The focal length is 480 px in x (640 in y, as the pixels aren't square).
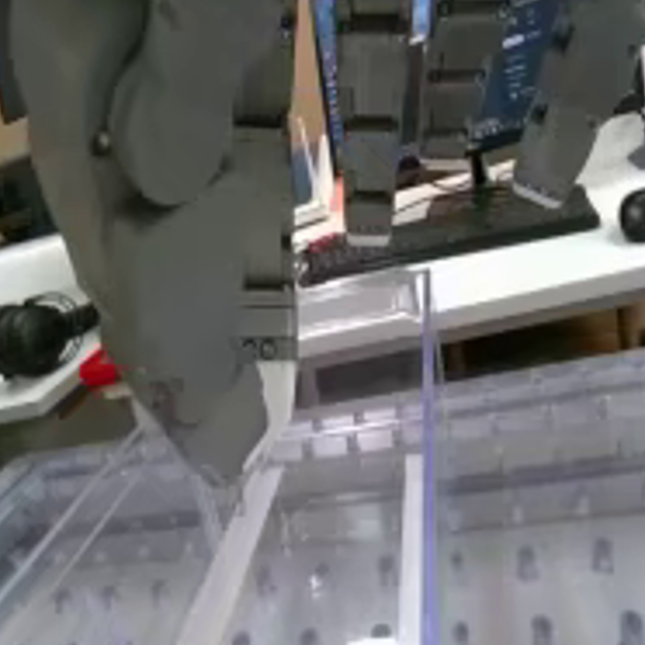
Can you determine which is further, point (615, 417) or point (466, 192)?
point (466, 192)

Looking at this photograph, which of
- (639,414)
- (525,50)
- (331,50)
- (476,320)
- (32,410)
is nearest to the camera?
(639,414)

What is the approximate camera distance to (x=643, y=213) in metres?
0.536

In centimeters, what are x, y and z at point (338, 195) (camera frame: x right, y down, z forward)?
(3.1, -18.5, 91.6)

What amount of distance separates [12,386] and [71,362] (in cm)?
8.9

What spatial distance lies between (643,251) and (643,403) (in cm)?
38.5

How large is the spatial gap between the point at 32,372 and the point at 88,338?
0.129m

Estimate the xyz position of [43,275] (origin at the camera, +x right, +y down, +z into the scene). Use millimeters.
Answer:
(-543, -69, 940)

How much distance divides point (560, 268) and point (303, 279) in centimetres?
37.1

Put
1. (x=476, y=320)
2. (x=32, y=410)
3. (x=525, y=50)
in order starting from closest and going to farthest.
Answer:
(x=476, y=320), (x=32, y=410), (x=525, y=50)

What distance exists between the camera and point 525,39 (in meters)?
0.783

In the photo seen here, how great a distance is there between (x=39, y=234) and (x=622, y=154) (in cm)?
126.6

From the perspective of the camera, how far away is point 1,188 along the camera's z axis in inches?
43.80

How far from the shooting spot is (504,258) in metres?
0.630

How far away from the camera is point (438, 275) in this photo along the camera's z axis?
0.644 meters

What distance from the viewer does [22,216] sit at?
1.092 metres

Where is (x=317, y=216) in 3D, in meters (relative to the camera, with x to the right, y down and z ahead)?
(-0.013, -0.210, 1.250)

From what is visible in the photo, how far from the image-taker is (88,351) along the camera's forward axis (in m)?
0.809

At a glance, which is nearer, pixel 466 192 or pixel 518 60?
pixel 518 60

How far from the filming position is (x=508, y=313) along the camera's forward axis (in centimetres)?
52.7

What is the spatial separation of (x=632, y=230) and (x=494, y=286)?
169mm

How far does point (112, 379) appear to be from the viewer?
638mm

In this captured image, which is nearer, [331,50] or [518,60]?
[518,60]
